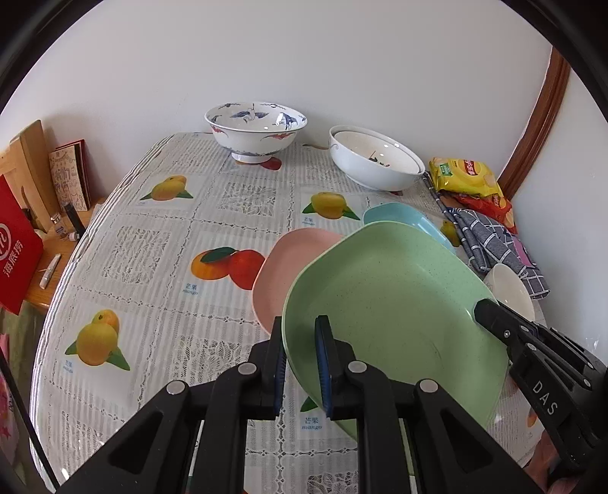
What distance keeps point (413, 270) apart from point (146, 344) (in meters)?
0.241

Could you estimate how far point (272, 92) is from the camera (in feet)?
1.287

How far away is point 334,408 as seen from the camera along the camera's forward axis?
64 millimetres

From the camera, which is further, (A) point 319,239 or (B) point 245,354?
(A) point 319,239

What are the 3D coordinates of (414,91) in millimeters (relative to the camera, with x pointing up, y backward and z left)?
(396, -375, -260)

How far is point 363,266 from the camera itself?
0.514 ft

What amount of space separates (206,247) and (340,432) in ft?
0.775

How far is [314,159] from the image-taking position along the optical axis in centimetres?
43.7

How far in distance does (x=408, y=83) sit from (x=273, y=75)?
0.297m

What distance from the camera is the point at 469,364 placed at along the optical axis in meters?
0.121

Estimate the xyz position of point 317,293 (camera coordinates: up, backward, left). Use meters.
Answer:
(-0.017, -0.135, -0.010)

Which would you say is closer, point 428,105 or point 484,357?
point 484,357

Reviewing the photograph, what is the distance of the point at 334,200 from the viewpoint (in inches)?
13.29

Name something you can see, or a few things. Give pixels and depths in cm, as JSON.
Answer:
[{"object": "fruit-printed tablecloth", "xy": [159, 243], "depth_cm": 24.4}, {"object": "speckled light-green square plastic plate", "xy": [391, 304], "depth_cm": 14.7}, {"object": "pink square plastic plate", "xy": [288, 262], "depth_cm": 24.9}]

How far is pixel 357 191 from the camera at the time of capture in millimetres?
387

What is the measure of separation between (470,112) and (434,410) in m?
0.684

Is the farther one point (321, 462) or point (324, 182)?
point (324, 182)

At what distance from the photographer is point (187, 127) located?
42.6 centimetres
